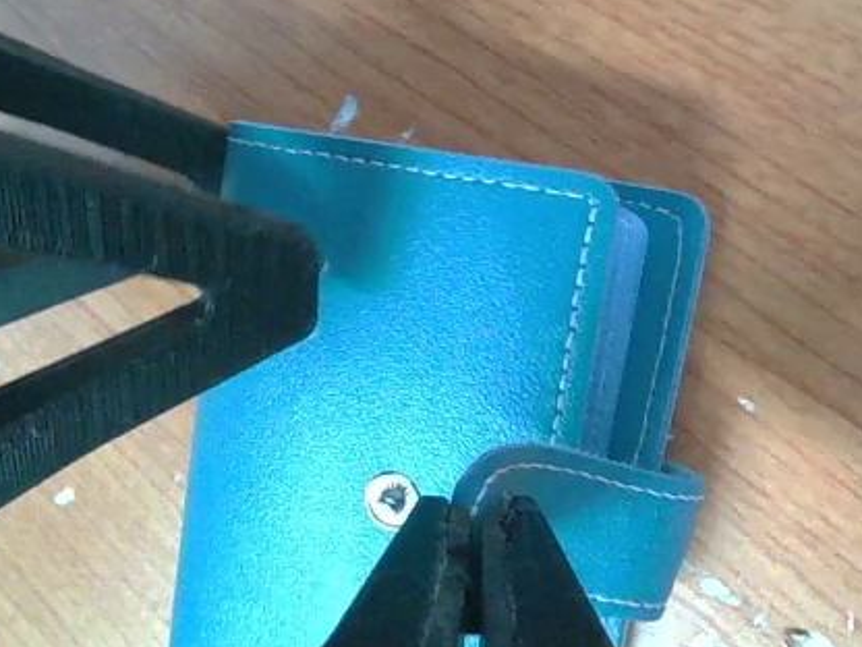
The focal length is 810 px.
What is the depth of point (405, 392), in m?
0.118
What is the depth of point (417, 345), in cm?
11.7
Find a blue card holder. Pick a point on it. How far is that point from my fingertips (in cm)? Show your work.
Where the fingertips would meet: at (484, 527), depth ~ 9.6 cm
Blue card holder: at (494, 353), depth ~ 11.3 cm
Forward = object depth - fingertip depth = 11.3 - 9.6 = 1.7 cm
Right of the fingertips ~ 0.2 cm
Down from the fingertips ~ -1.8 cm
Total distance = sqrt(forward**2 + right**2 + down**2) = sqrt(1.7**2 + 0.2**2 + (-1.8)**2) = 2.5 cm
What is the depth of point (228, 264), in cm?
10.3
